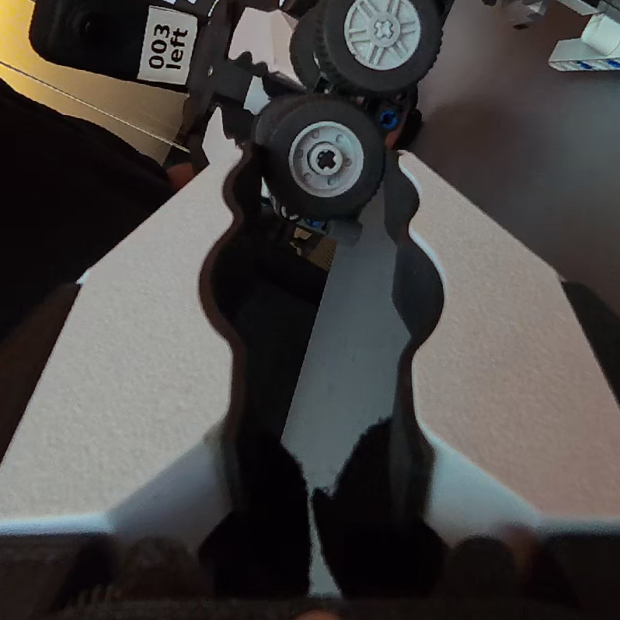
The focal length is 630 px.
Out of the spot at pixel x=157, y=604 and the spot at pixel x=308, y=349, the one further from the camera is the spot at pixel x=308, y=349.
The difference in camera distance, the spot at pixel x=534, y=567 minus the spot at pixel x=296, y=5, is -0.599 meters.
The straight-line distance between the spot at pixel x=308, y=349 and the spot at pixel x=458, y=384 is 0.307 meters.
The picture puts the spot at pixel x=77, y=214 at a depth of 0.362 meters.
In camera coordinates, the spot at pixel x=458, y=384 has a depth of 0.079 meters.
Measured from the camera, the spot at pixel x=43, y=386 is 0.081 meters away.
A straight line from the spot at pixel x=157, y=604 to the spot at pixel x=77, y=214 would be 0.338 meters long.
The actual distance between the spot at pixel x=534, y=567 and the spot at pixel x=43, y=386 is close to 0.060 meters.
